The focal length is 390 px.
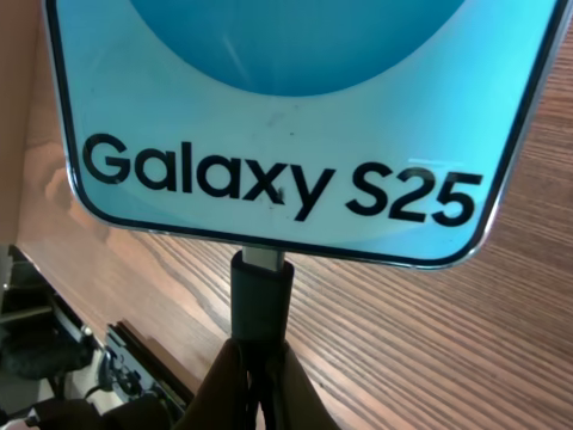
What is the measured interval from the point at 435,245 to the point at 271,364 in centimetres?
3.9

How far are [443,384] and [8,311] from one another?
2.34 meters

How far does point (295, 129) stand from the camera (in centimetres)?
6.0

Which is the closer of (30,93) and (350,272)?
(350,272)

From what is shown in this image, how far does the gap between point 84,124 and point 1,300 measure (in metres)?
2.38

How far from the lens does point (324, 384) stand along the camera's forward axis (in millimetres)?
322

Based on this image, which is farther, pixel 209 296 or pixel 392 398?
pixel 209 296

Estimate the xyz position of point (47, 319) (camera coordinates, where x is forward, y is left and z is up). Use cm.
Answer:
(207.0, 134.5, -58.8)

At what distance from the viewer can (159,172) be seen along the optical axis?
0.07 metres

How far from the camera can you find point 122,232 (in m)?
0.49

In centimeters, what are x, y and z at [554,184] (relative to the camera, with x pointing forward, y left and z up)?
(23.0, -15.2, 1.7)

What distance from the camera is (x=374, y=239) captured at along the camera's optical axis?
0.221ft

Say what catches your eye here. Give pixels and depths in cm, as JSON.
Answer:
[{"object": "charger", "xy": [262, 293], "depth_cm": 8.2}]

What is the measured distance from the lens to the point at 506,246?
24.4 cm

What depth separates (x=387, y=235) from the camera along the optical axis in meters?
0.07

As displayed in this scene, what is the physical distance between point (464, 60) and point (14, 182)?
803mm

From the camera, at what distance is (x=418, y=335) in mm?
277

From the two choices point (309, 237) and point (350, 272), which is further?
point (350, 272)
